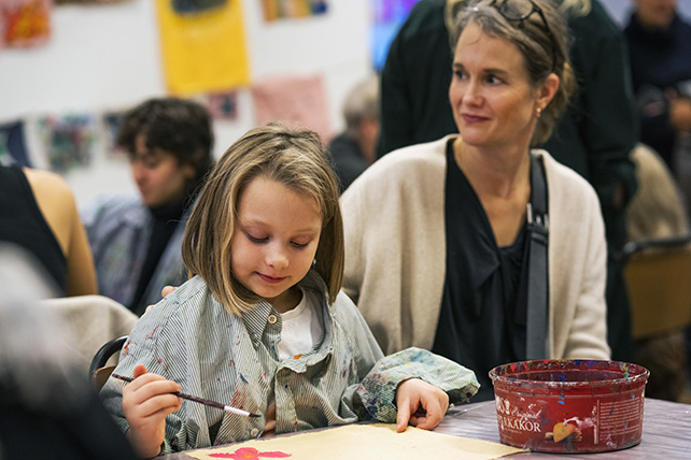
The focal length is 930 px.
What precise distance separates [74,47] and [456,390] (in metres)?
3.04

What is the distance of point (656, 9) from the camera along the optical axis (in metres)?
4.92

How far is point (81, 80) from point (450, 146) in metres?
2.44

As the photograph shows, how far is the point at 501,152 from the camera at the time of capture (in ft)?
7.66

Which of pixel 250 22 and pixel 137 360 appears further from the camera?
pixel 250 22

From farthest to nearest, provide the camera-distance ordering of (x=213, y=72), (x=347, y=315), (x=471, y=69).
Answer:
1. (x=213, y=72)
2. (x=471, y=69)
3. (x=347, y=315)

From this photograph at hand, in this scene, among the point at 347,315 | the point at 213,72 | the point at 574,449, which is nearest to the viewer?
the point at 574,449

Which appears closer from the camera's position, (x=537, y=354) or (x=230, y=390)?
(x=230, y=390)

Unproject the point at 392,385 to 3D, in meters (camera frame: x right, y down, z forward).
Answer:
(0.09, 0.29, 1.73)

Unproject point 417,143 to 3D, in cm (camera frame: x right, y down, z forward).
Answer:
(23, -28, 298)

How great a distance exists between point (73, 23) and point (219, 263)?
9.59ft

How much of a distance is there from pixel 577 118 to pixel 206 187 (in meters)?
1.68

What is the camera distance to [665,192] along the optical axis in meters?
4.12

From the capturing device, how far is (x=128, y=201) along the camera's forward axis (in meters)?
3.51

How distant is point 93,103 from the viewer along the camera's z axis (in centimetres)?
432

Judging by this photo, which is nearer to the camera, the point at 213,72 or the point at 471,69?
the point at 471,69

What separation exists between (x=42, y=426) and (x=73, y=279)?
2031mm

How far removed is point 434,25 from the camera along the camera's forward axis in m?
2.93

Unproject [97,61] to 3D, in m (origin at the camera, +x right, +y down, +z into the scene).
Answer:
(-1.15, -0.78, 4.29)

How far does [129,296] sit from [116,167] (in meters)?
1.24

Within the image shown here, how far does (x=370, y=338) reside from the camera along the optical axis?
191 centimetres

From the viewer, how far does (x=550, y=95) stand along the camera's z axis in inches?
92.7

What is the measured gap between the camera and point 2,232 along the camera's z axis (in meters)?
2.40
